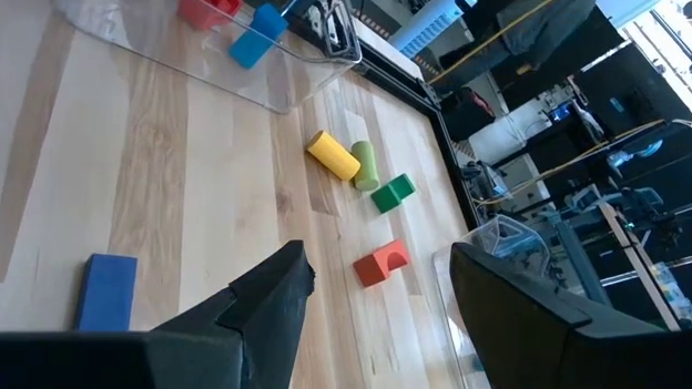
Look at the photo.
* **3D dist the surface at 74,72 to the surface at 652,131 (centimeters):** 314.2
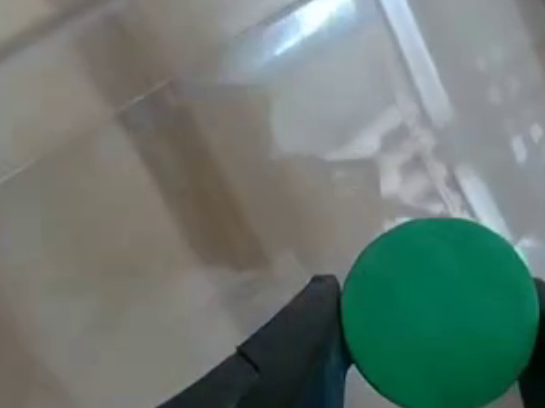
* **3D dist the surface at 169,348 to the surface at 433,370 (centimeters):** 12.4
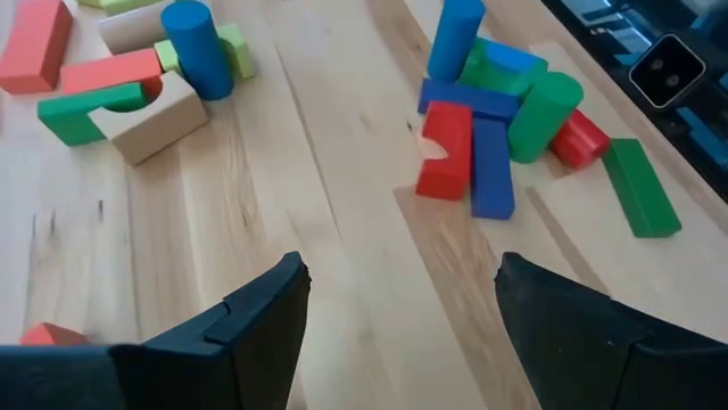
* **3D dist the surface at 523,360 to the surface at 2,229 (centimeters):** 28.7
